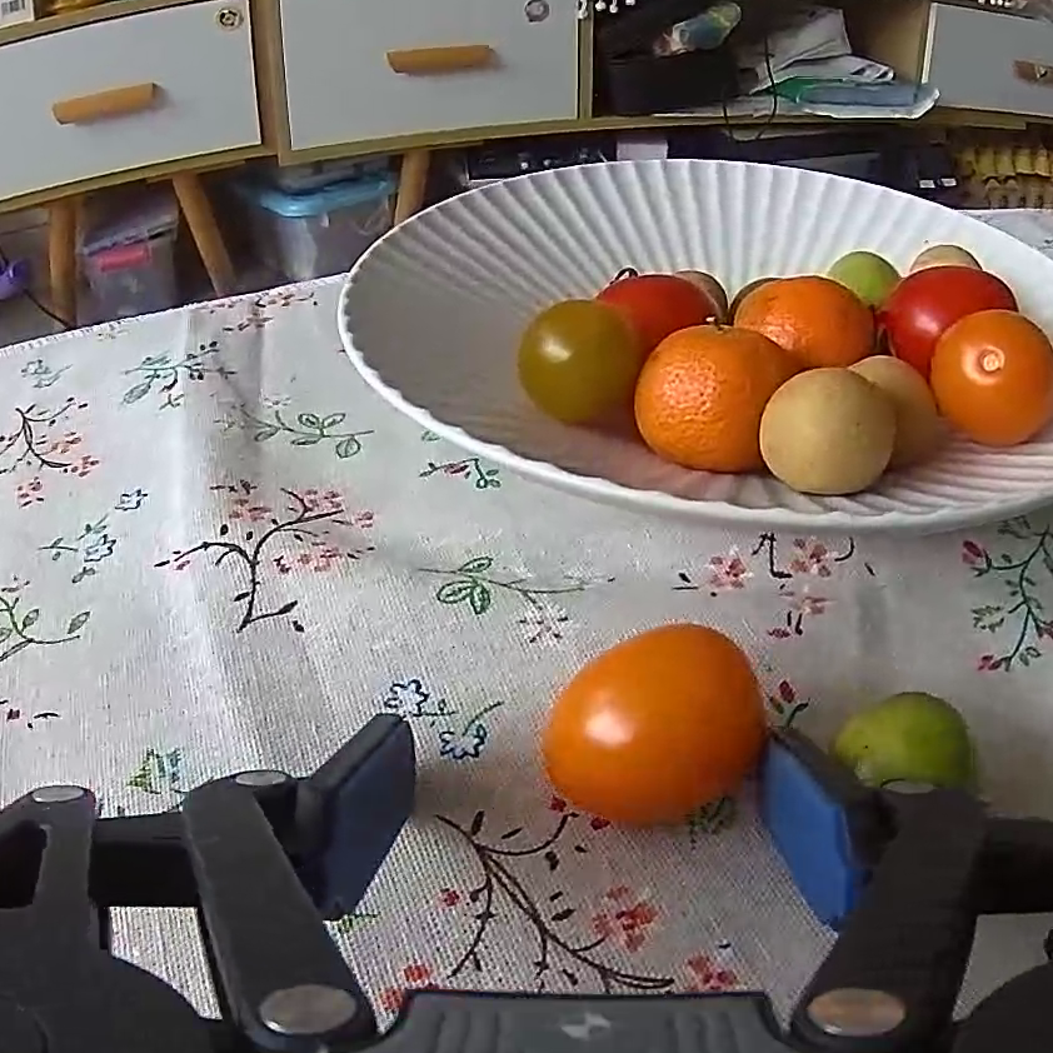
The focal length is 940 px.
**Question:** Before I do anything, I need to know how wide the orange tomato-like fruit seen at [658, 727] is.
A. 0.024 metres
B. 0.036 metres
**Answer:** B. 0.036 metres

**Question:** Tell me the distance from the viewpoint to the orange tomato-like fruit seen at [658, 727].
A. 0.266 metres
B. 0.136 metres
C. 0.521 metres
**Answer:** B. 0.136 metres

**Question:** Which of the white ribbed bowl seen at [442, 298] and the green fruit seen at [908, 738] is the camera farther from?
A. the white ribbed bowl
B. the green fruit
**Answer:** A. the white ribbed bowl

